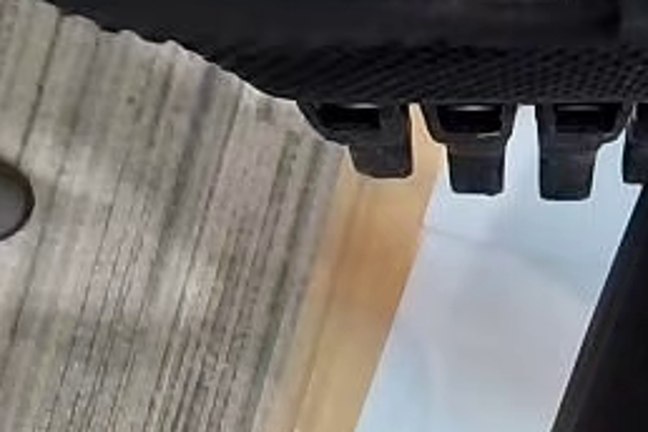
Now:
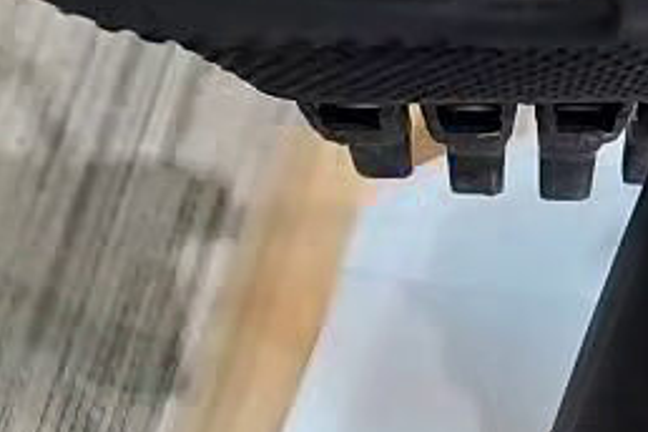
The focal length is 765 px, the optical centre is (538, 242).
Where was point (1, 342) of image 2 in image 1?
[122, 294]
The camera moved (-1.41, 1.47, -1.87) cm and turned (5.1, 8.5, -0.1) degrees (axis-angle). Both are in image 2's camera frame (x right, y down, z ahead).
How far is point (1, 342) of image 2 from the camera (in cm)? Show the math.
Match in image 1: (122, 294)
Lens distortion: small
With the camera's turn undone = (122, 294) rotated by (-5.1, -8.5, 0.1) degrees = (-45, 371)
Disparity in x = -45 - 1 = -46 px
Pixels from centre = -45 - 538 = -583 px
Depth = (focal length * move right - pixels from centre * move ahead) / disparity = (765 * (-1.41) - (-583) * (-1.87)) / (-46) = (-1078.65 - 1090.21) / (-46) = -2168.86 / (-46) = 47.1 cm
